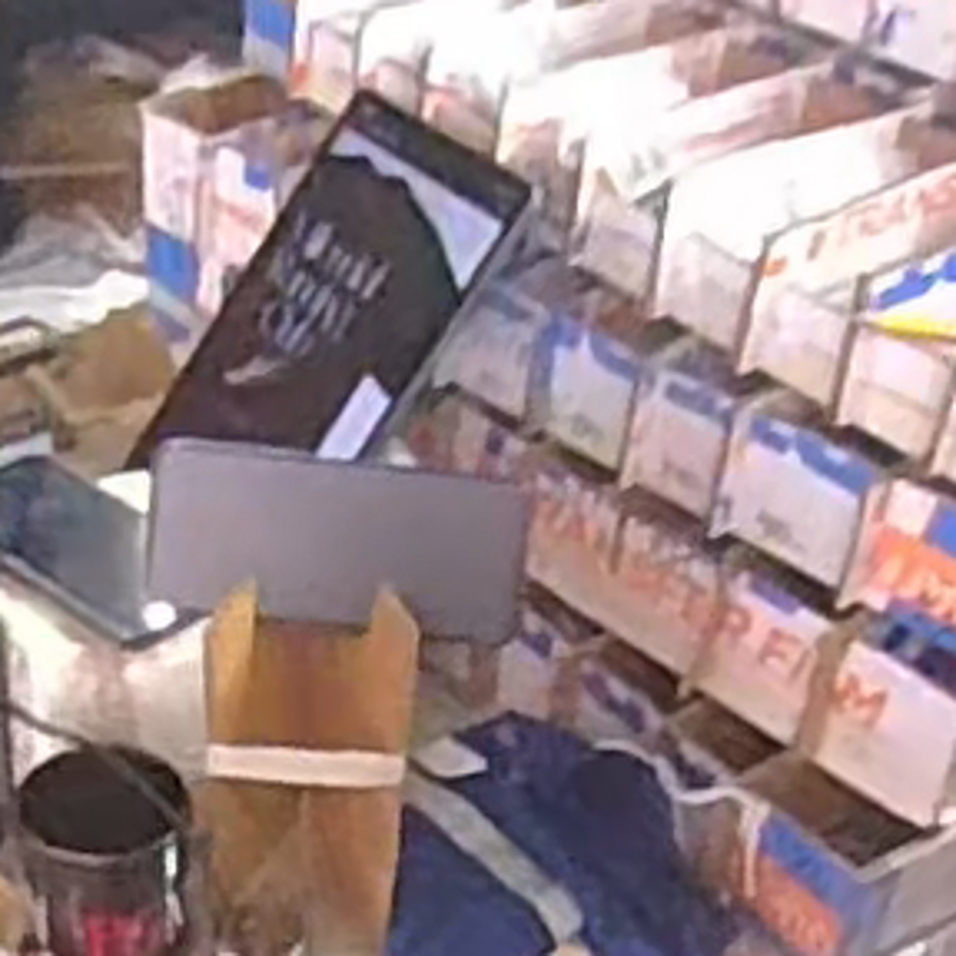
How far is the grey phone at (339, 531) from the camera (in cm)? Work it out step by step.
Opposite edges: (146, 521), (525, 566)
Physical size across the line of sight ≈ 17.4 cm
Apparent size = √((525 - 146)² + (566 - 521)²) = 382 px
Focal length ≈ 1980 px
Depth = focal length · physical size / apparent size = 1980 · 17.4 / 382 = 90.2 cm
